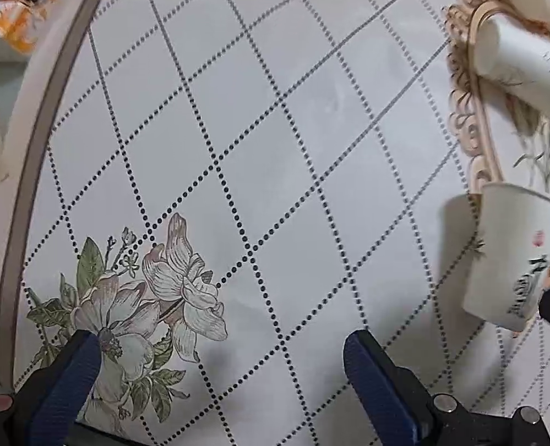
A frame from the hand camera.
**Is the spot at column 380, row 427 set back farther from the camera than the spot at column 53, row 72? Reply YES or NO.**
NO

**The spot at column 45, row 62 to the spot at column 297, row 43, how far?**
around 0.208 m

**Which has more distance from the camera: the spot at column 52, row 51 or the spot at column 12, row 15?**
the spot at column 52, row 51

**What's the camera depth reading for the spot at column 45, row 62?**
around 0.213 m

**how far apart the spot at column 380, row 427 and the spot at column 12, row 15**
around 0.335 m

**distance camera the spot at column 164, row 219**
around 0.217 m

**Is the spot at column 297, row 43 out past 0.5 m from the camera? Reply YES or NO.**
NO

